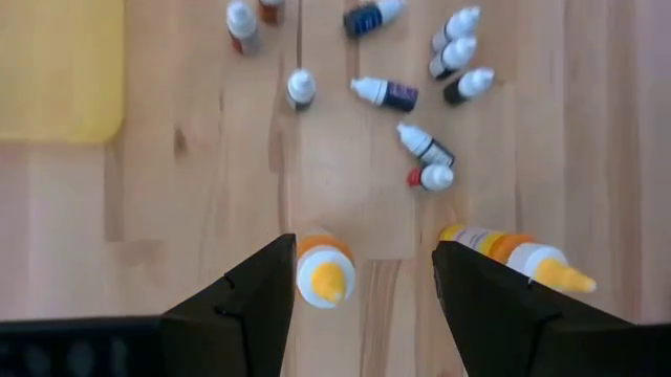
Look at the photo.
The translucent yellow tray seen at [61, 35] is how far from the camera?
Close to 22.2 centimeters.
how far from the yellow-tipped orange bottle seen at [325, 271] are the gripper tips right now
Around 4.5 centimeters, I'd say.
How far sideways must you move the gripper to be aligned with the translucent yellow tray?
My estimate is 19.4 centimeters to the left.
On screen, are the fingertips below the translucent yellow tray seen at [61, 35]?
Yes.
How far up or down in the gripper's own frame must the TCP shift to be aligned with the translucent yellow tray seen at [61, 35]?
It's 7.7 centimeters up.
